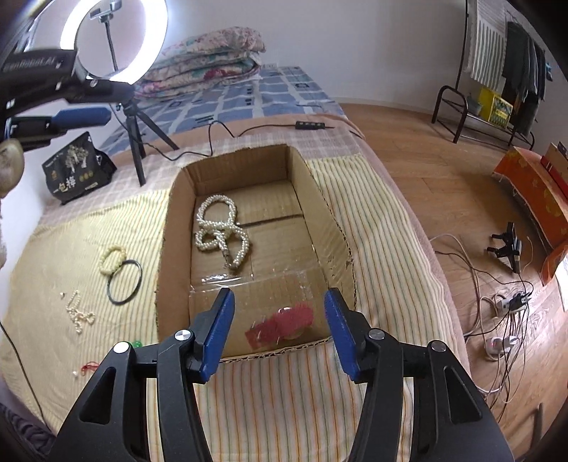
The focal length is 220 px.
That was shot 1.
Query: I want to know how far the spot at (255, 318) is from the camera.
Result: around 21.2 centimetres
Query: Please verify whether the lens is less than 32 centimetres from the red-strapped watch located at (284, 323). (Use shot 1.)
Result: yes
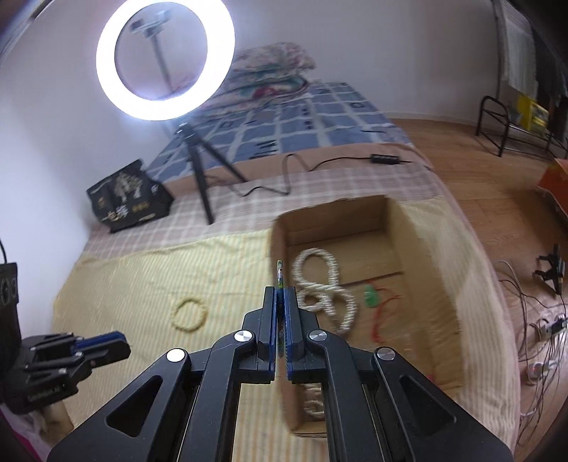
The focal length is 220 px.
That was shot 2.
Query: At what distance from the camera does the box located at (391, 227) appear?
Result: around 28.1 centimetres
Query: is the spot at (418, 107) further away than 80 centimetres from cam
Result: yes
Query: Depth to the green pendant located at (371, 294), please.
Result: around 24.8 centimetres
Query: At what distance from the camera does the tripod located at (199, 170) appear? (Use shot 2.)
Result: around 38.8 centimetres
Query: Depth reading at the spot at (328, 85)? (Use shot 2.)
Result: around 112.2 centimetres
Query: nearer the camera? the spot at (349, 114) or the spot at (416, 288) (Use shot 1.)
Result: the spot at (416, 288)
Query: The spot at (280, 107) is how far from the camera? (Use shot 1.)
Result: around 60.9 centimetres
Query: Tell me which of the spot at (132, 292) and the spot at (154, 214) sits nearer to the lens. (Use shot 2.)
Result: the spot at (132, 292)
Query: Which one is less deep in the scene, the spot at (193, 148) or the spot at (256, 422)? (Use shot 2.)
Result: the spot at (256, 422)
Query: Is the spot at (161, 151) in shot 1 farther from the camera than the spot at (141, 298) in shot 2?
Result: yes
